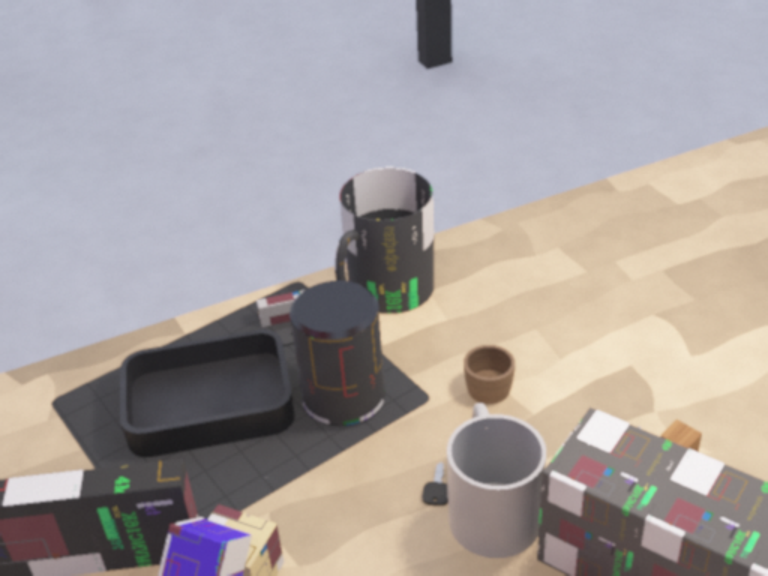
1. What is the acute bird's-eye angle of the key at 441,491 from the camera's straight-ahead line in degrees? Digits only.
13
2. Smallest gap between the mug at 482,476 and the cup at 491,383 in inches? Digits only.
2.0
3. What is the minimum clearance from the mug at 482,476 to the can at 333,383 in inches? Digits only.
3.7
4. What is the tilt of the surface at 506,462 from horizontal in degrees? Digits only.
90
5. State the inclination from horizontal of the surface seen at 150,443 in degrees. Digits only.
90
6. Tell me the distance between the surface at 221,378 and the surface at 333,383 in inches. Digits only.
5.4
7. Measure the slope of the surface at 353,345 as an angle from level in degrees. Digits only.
90
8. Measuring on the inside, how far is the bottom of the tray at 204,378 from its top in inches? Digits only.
1.0
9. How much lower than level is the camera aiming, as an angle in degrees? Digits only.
39
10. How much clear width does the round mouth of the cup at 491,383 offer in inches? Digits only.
1.5
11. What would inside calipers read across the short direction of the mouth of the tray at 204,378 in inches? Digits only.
3.7
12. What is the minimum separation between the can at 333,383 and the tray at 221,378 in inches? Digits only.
0.3
